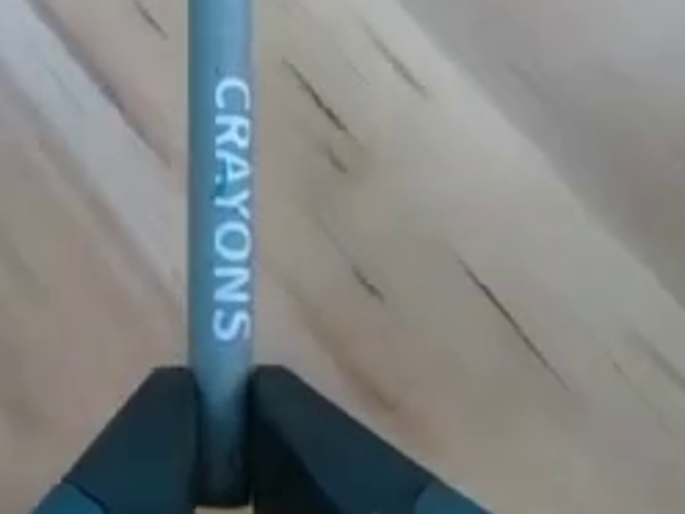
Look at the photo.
the point at (360, 197) distance from viewpoint - 6 in.
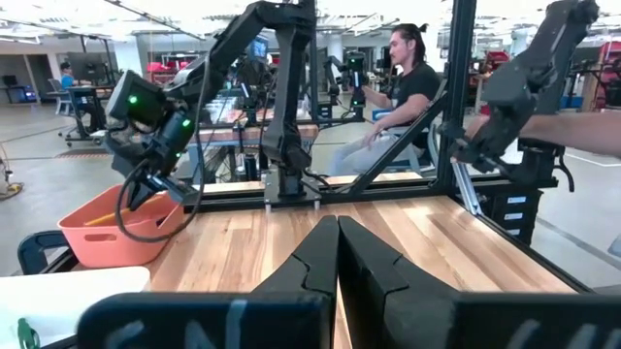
the point at (537, 200) distance from viewpoint - 30 in.
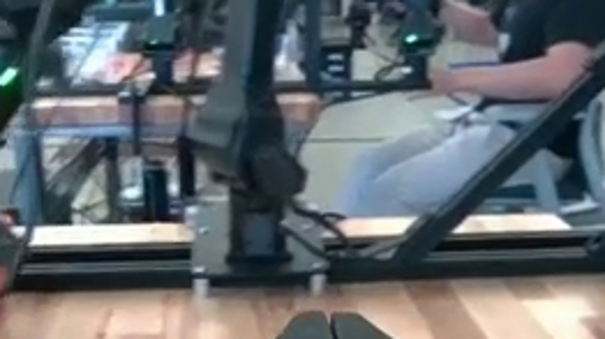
the point at (153, 86) distance from viewpoint - 68 in.
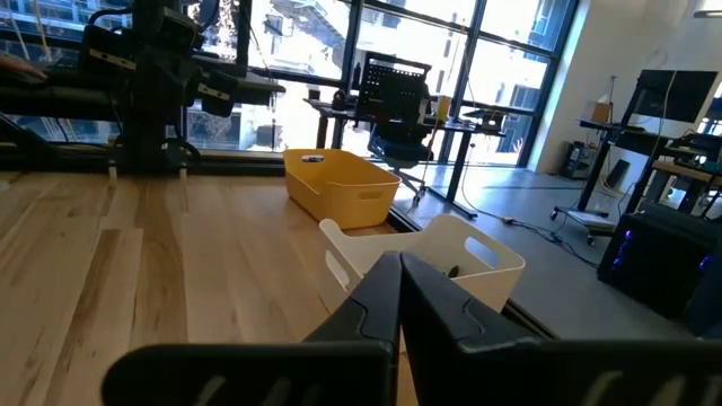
the point at (298, 276) distance from viewpoint - 17 in.
